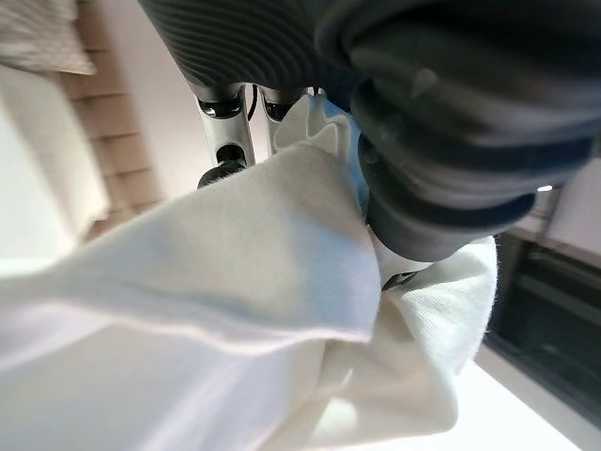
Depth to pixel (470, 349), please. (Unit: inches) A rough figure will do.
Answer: 3 inches
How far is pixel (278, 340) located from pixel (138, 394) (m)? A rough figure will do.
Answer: 0.04 meters
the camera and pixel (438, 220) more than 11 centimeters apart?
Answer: No
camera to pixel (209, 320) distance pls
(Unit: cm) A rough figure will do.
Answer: 9 centimeters
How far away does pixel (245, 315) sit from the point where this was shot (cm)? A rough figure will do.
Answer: 9 centimeters
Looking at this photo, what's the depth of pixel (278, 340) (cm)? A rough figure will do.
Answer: 9 centimeters
